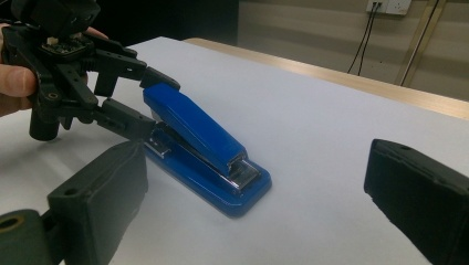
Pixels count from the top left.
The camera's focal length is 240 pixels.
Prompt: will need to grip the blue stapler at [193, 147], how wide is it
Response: roughly 58 mm

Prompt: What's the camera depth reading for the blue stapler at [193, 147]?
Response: roughly 205 mm

